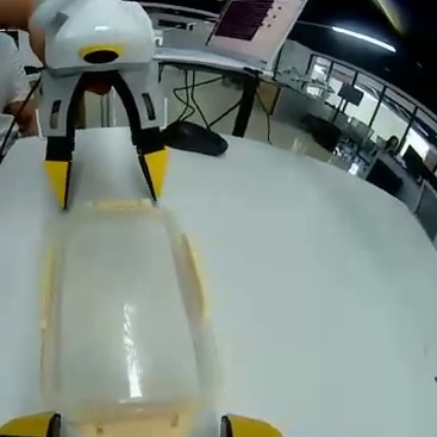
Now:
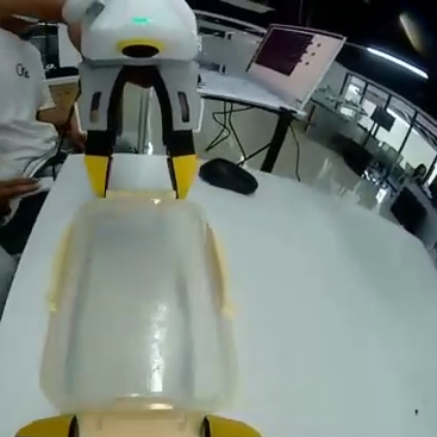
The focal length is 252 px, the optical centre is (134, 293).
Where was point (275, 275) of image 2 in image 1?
[262, 238]
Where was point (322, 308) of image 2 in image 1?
[322, 273]
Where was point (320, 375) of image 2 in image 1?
[334, 353]
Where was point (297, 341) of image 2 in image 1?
[300, 314]
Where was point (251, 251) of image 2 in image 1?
[229, 213]
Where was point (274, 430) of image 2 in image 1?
[288, 432]
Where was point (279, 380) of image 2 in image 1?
[286, 366]
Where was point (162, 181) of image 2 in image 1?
[118, 151]
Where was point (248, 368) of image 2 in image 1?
[244, 356]
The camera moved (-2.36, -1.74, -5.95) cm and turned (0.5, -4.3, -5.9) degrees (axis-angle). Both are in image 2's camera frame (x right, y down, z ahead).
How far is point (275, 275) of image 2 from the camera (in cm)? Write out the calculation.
In image 1: (262, 238)
Lens distortion: too large to triangulate
Depth by eye ≈ 28.0 cm
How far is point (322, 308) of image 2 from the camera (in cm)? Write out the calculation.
In image 1: (322, 273)
Lens distortion: too large to triangulate
Depth by eye ≈ 25.7 cm
